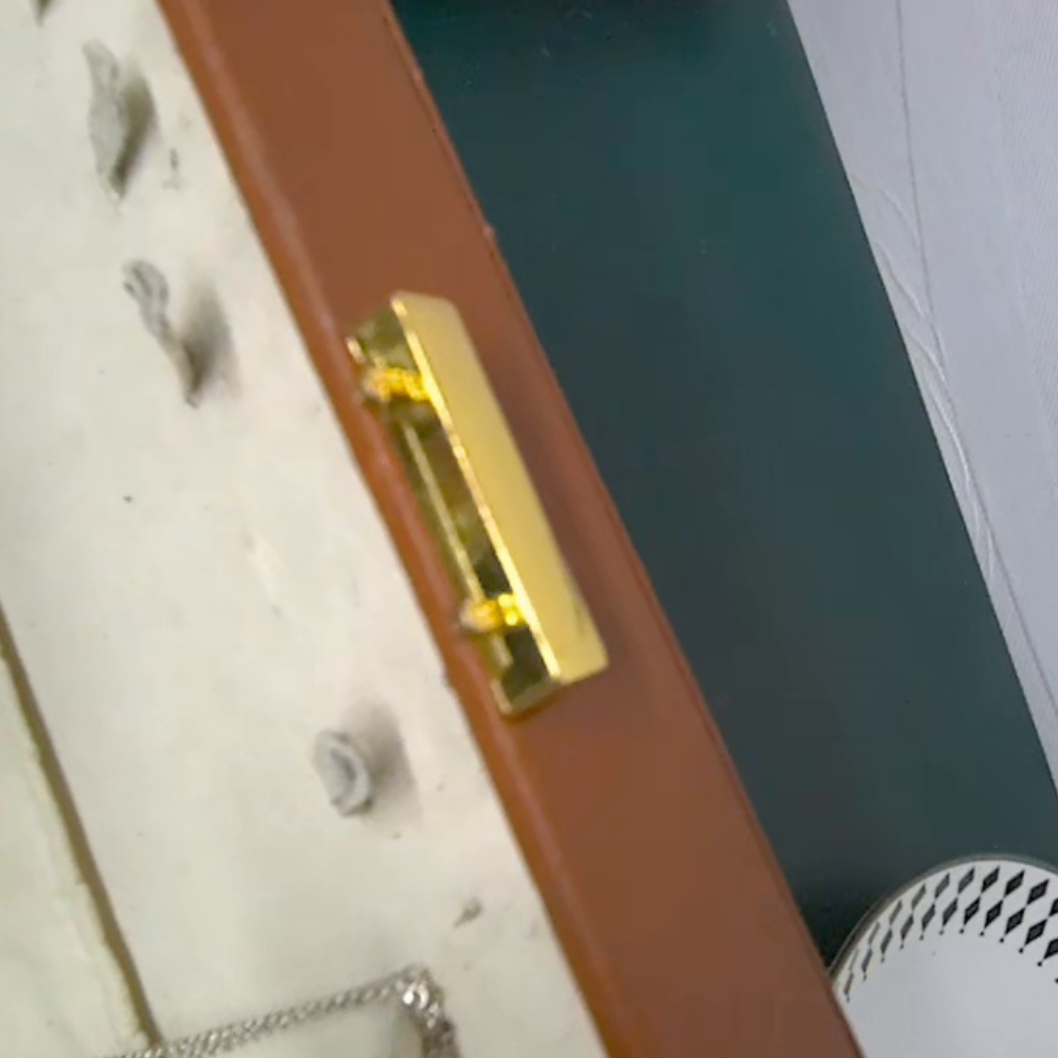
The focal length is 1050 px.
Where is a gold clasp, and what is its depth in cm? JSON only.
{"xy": [523, 609], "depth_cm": 8.7}
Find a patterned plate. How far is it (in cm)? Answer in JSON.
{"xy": [1010, 998], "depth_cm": 39.7}
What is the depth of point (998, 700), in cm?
47.4
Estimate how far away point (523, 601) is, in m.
0.087
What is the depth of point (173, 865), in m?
0.150
